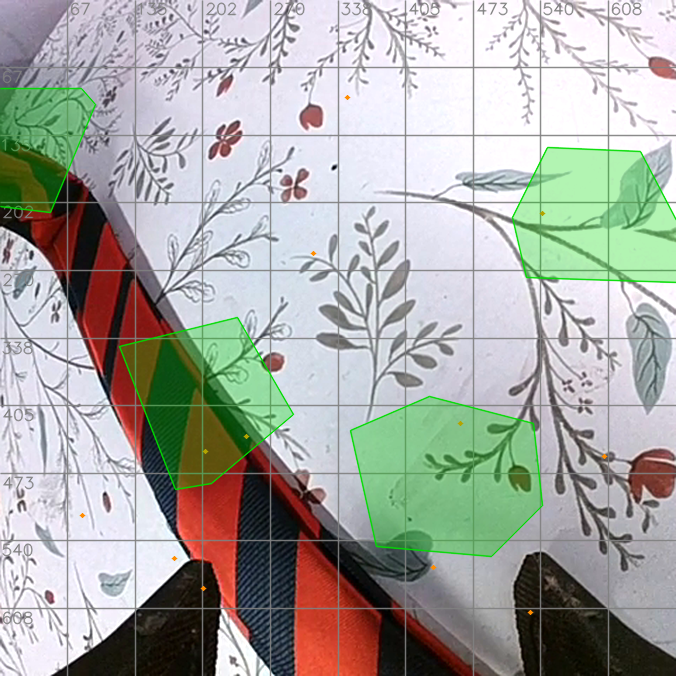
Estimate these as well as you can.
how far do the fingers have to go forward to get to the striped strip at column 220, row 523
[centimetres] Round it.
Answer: about 3 centimeters
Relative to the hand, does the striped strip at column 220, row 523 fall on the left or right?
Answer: left
